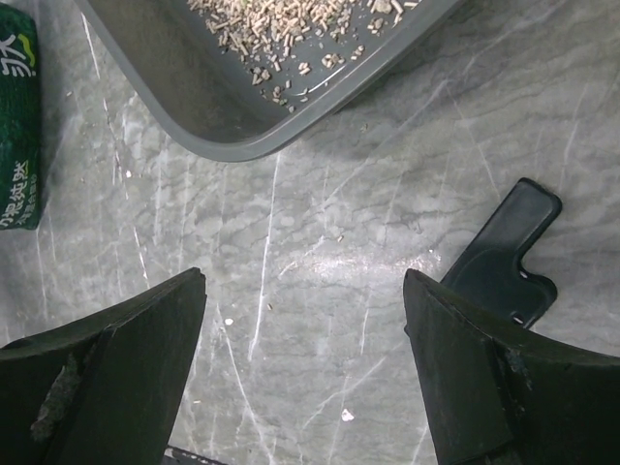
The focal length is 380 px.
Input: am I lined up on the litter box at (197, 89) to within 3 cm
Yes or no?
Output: No.
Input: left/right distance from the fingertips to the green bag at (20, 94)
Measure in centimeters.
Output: 24 cm to the left.
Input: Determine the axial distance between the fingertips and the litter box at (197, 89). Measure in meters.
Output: 0.11 m.
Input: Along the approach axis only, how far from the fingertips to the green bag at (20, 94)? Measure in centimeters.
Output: 20 cm.
